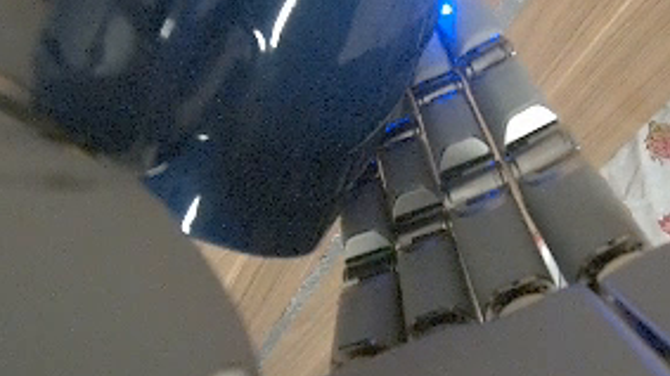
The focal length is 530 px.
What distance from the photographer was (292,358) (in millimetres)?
570

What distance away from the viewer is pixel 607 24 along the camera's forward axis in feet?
1.17

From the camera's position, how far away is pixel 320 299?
1.634 ft

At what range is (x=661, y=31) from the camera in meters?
0.38

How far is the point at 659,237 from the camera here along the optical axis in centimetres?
45.1

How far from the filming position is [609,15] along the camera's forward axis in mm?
349

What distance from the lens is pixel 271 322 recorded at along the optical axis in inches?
19.57
